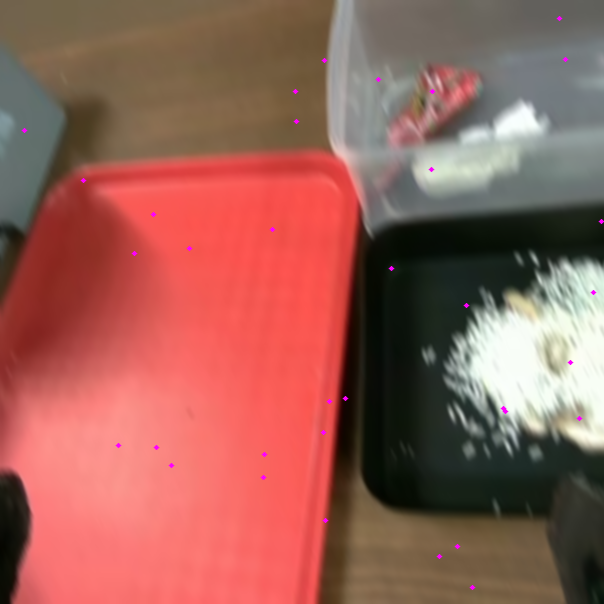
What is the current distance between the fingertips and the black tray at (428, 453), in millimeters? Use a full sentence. Distance from the claw tips to the black tray at (428, 453) is estimated at 259 mm.
